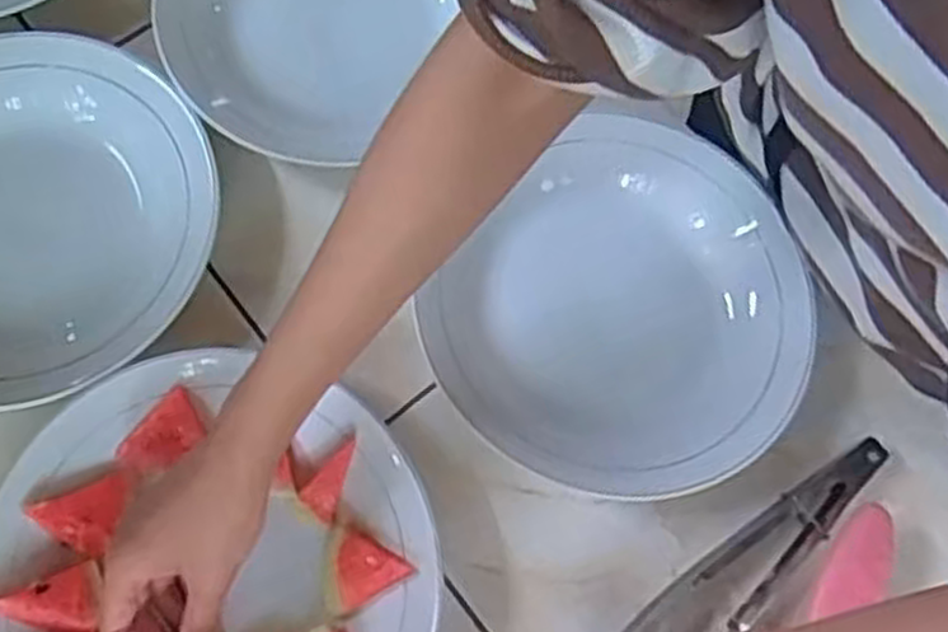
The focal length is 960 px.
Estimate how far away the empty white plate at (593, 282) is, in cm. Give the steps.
Endpoints: (761, 188), (510, 460)
Real size ≈ 21.4 cm
Size in the image = √((761 − 510)² + (460 − 188)²) = 370 px
Depth = focal length × real size ÷ size in the image = 960 × 21.4 ÷ 370 = 55.5 cm
